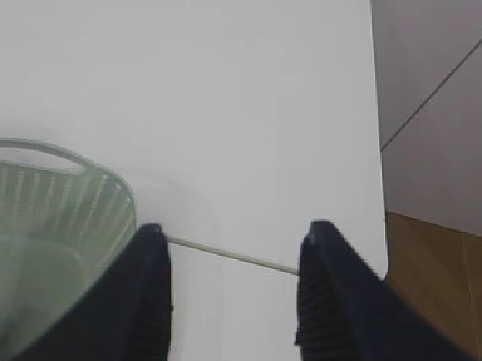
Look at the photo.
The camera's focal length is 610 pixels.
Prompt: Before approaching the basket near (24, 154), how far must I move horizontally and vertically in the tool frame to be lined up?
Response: left by 13.5 cm, down by 12.5 cm

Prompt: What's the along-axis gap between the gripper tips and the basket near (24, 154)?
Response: approximately 26.9 cm

